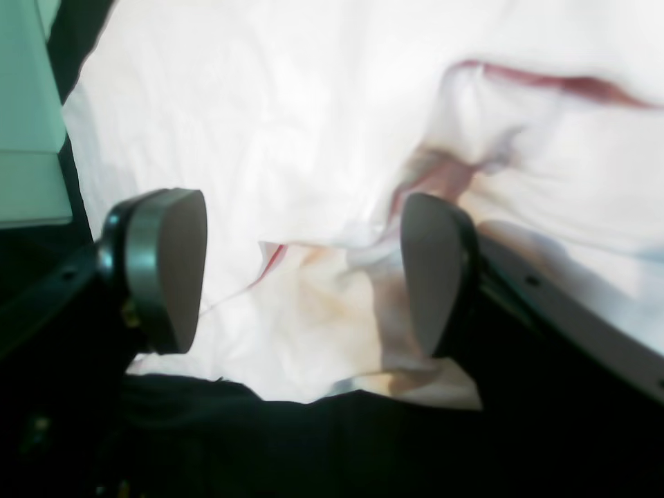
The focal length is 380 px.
The distance between the lens and pixel (353, 268) is 20.6 cm.
From the lens, pixel (152, 246) is about 7.5 cm away.
Of pixel (195, 363) and pixel (552, 126), the one sitting further away is pixel (195, 363).
